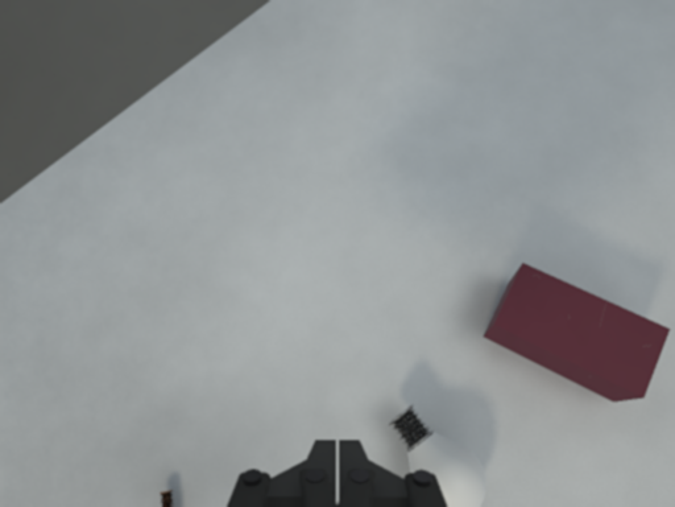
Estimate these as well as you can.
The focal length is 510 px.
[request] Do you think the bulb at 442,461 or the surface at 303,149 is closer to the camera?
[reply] the bulb at 442,461
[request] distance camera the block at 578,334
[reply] 0.204 m
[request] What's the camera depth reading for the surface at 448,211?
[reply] 0.260 m
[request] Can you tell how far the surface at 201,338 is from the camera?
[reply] 0.253 m
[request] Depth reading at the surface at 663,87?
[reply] 0.268 m
